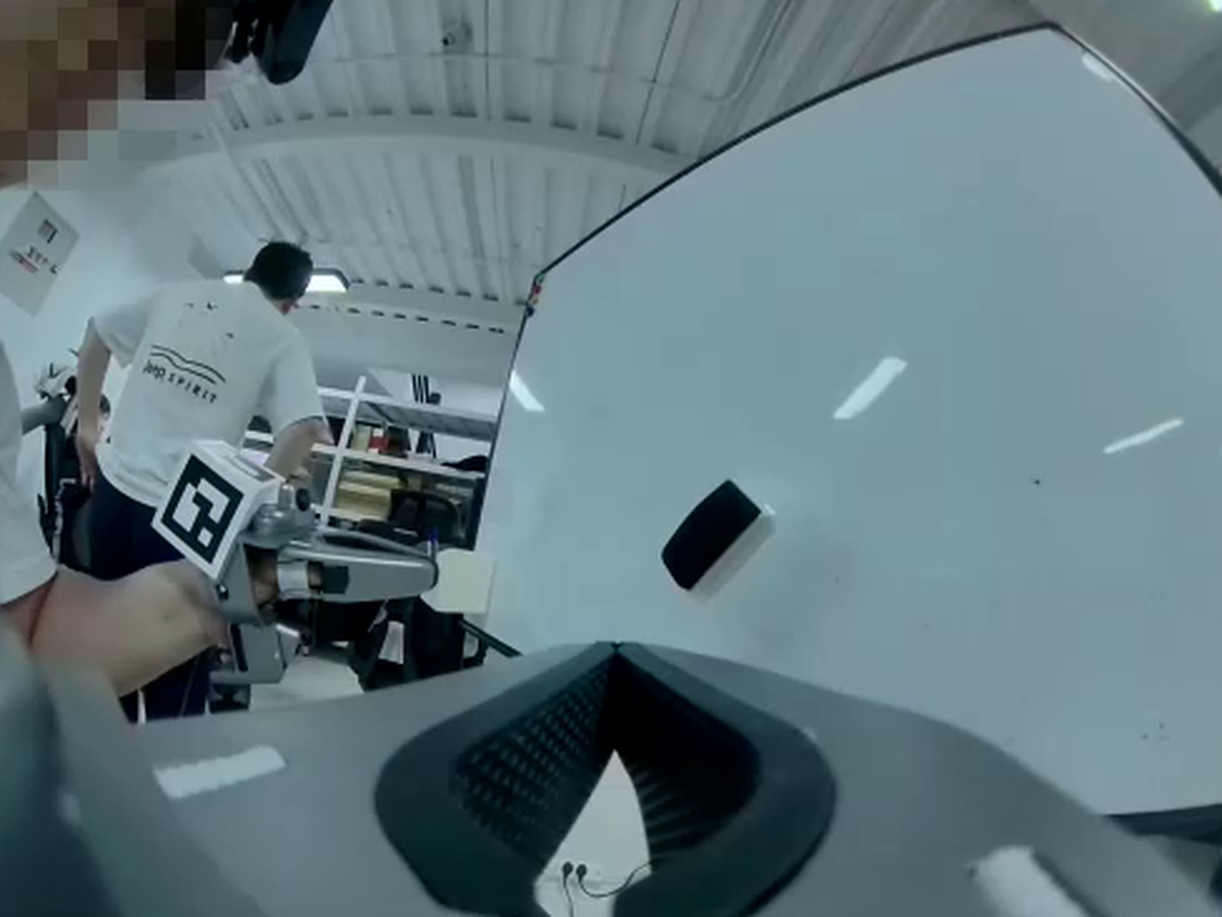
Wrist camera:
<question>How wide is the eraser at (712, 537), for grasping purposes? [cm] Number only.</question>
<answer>7.2</answer>
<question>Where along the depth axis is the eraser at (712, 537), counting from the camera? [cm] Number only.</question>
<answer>36.9</answer>
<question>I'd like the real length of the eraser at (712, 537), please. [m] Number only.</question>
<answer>0.115</answer>
